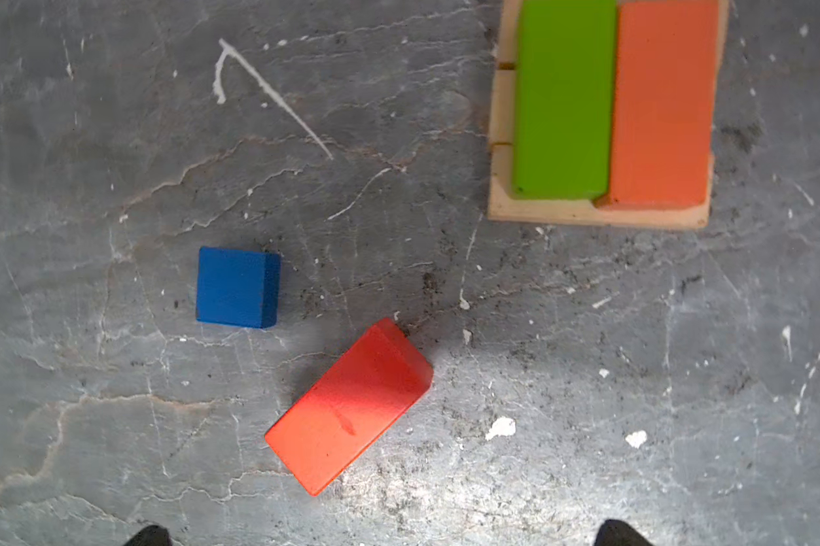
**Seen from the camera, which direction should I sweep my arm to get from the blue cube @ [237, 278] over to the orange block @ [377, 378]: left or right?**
right

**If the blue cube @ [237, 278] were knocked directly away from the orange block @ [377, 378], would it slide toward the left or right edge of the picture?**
left

